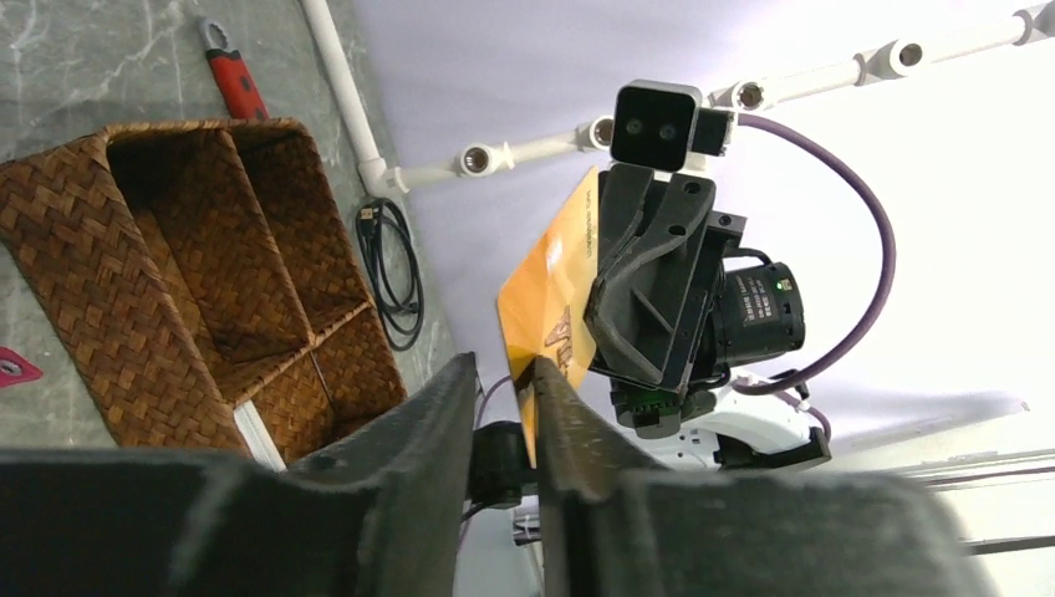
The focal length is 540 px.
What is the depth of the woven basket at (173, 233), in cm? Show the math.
Real size: about 19.2 cm
Opposite edges: (64, 342), (348, 238)
Apparent size = sqrt((348 - 64)^2 + (342 - 238)^2) = 302 px
Depth = focal length * real size / apparent size = 540 * 19.2 / 302 = 34.3 cm
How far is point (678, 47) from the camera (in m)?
0.73
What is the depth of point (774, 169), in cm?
76.4
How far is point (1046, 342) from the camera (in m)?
0.81
